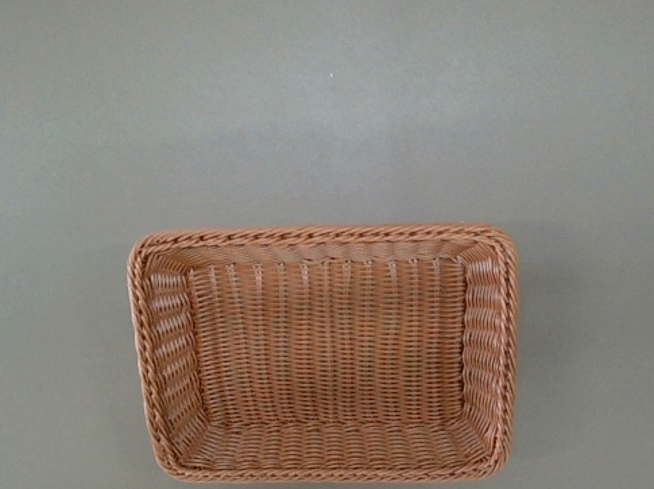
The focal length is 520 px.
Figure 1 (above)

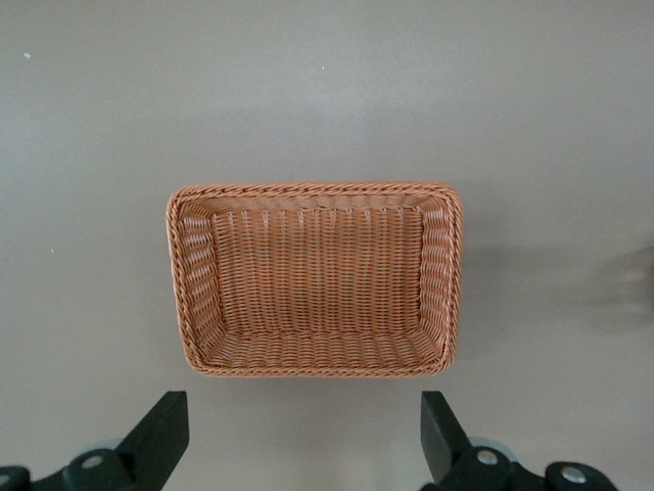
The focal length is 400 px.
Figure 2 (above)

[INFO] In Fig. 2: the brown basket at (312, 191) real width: 240 millimeters
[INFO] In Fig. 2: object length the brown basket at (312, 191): 342 millimeters
